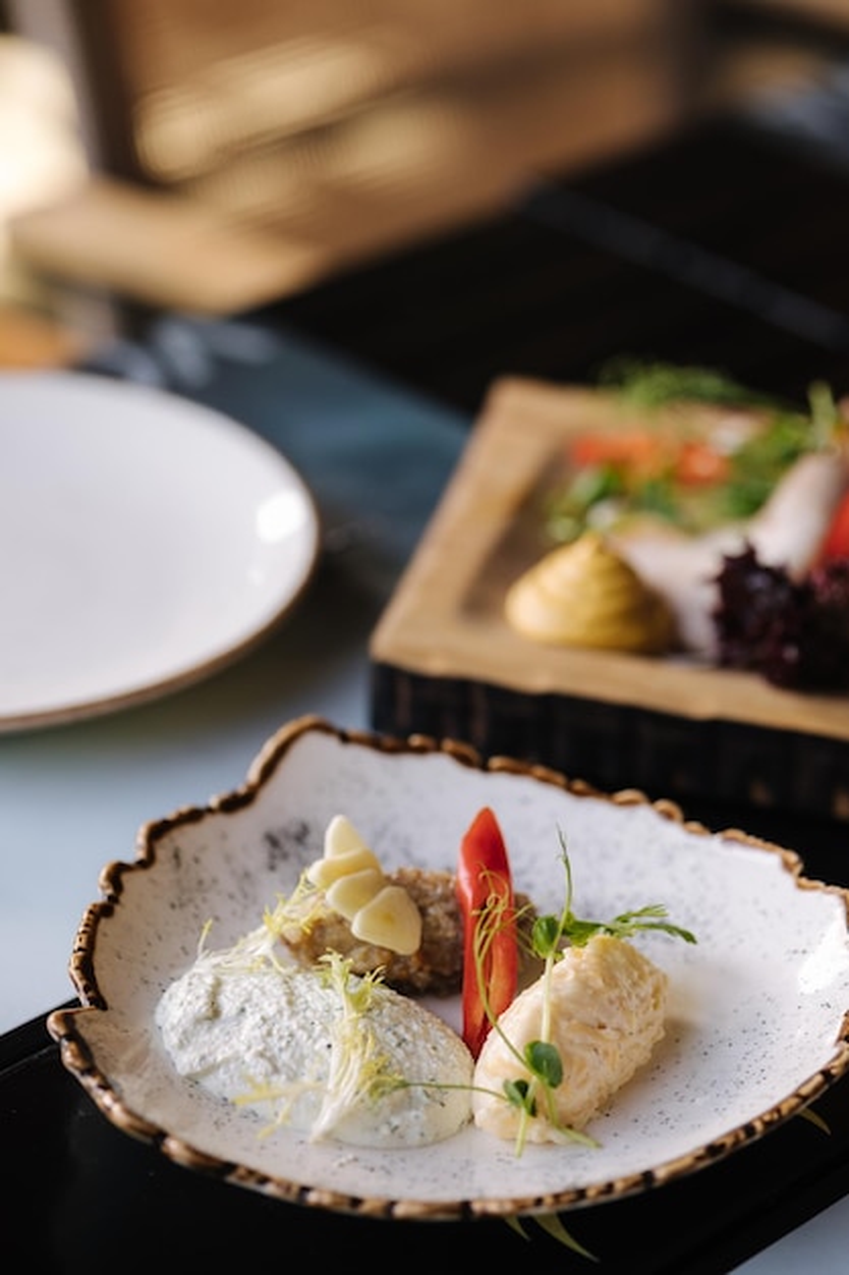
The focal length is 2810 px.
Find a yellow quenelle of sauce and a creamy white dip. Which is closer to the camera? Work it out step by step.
Yellow quenelle of sauce: at (589, 601), depth ≈ 81.4 cm
Creamy white dip: at (314, 1049), depth ≈ 63.3 cm
Depths: 63.3 < 81.4
Answer: creamy white dip
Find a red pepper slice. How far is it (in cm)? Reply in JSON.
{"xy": [485, 927], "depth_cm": 67.1}
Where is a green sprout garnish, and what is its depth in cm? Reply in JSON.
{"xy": [544, 1049], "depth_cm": 62.0}
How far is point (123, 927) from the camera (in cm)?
67.2
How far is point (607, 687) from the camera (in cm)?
78.7
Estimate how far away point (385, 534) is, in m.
0.946
